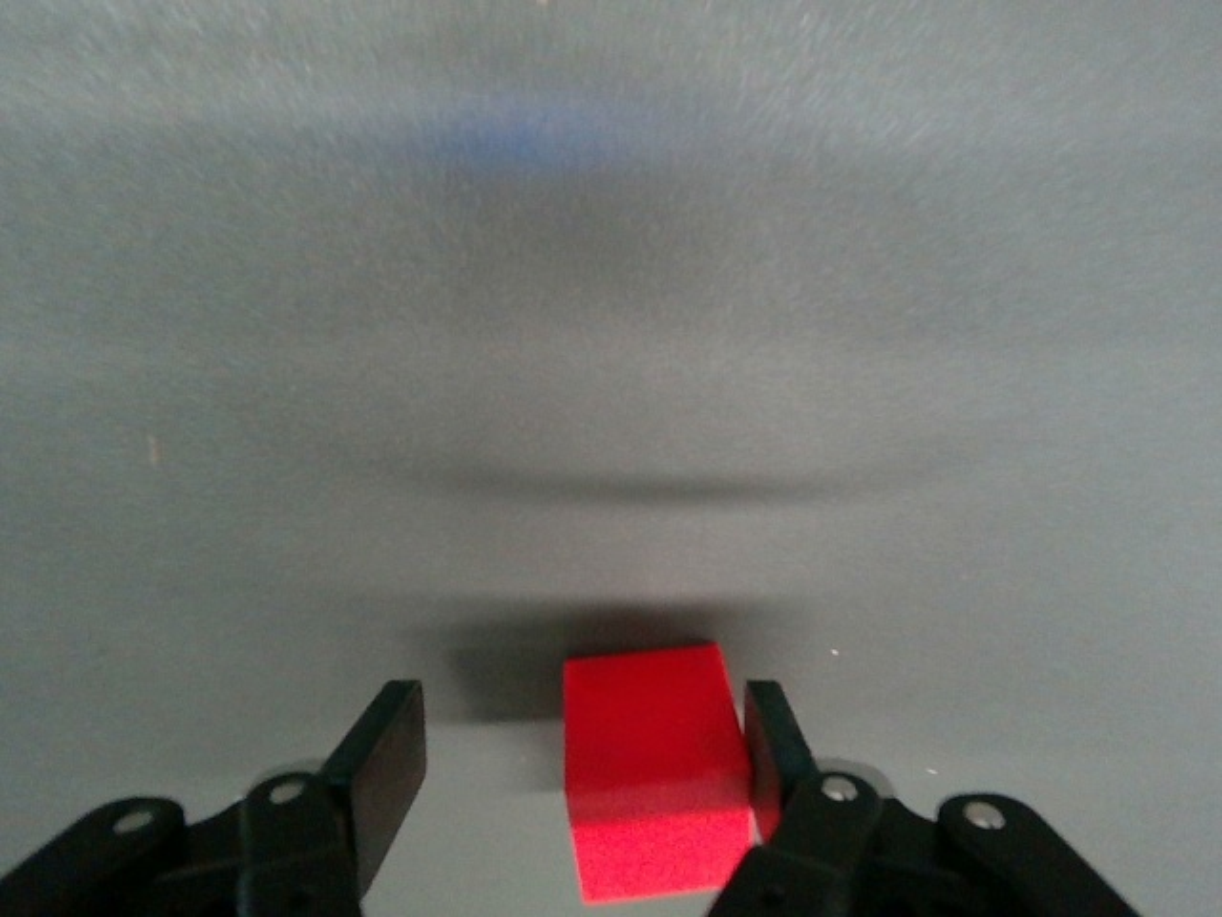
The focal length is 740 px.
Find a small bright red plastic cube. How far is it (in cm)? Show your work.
Position in the image: (655, 749)
Opposite edges: (566, 783), (748, 763)
Size in the image = √((748 − 566)² + (783 − 763)²) = 183 px
True size ≈ 3.4 cm
Distance from the camera = focal length × true size / size in the image = 740 × 3.4 / 183 = 13.7 cm
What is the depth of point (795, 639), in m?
0.168
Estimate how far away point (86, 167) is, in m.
0.117
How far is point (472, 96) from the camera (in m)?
0.116
